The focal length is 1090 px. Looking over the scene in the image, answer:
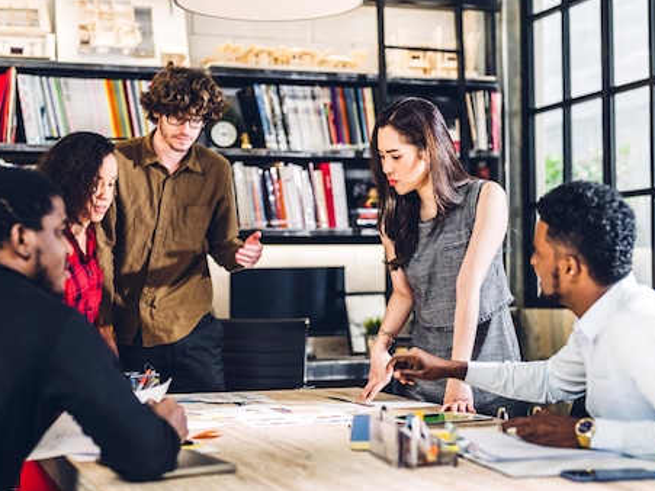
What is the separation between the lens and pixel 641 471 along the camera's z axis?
1.71m

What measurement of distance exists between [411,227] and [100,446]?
1385 mm

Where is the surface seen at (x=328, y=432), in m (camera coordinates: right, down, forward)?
(0.00, 0.38, 2.24)

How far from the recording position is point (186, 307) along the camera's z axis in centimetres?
326

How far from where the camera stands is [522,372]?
7.78ft

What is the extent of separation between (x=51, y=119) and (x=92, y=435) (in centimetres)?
319

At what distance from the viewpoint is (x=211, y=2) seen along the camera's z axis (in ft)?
10.3

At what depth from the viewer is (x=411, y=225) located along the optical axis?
2.93 meters

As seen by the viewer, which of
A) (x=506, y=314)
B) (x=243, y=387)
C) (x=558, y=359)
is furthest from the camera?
(x=243, y=387)

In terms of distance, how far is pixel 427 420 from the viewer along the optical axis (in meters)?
2.30

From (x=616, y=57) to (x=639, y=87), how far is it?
23cm

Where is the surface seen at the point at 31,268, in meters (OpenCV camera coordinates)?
(-0.50, 0.04, 1.83)

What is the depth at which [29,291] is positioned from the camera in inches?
68.9

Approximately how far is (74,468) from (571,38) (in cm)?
393

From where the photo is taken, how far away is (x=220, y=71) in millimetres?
4884

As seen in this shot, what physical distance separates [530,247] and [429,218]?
2.57 meters

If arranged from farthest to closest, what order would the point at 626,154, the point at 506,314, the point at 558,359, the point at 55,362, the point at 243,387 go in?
the point at 626,154 > the point at 243,387 > the point at 506,314 > the point at 558,359 > the point at 55,362

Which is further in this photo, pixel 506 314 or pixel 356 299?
pixel 356 299

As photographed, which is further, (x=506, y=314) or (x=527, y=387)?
(x=506, y=314)

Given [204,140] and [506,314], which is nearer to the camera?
[506,314]

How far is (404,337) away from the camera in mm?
5032

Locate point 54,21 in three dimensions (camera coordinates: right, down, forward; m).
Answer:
(-1.22, -1.00, 4.85)

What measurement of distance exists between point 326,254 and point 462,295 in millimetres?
2632
